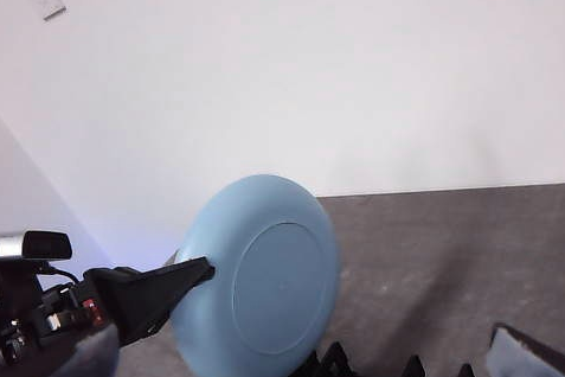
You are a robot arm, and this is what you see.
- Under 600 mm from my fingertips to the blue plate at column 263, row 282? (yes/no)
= Yes.
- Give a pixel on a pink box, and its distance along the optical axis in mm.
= No pink box in this image.
